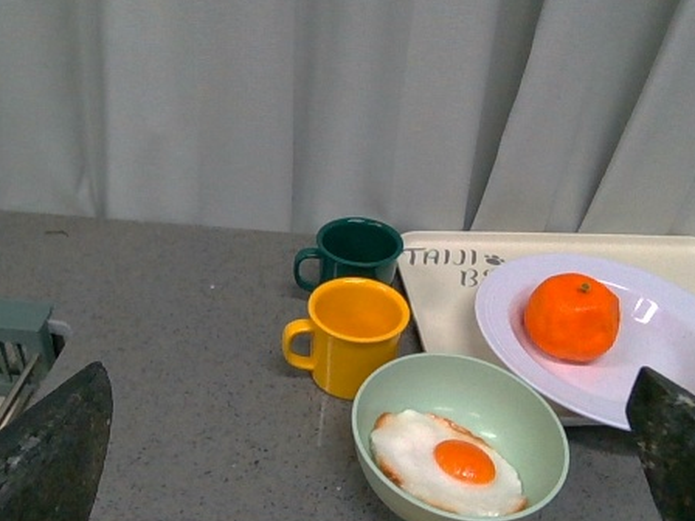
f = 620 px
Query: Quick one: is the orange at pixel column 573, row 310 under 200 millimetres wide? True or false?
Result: True
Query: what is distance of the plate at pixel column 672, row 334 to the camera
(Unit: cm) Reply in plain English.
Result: The range from the camera to the plate at pixel column 672, row 334 is 55.8 centimetres.
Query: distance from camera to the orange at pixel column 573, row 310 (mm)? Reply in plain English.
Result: The distance from the camera to the orange at pixel column 573, row 310 is 493 millimetres.
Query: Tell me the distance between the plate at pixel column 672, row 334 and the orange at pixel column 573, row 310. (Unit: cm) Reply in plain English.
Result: The distance of the plate at pixel column 672, row 334 from the orange at pixel column 573, row 310 is about 13.8 centimetres.
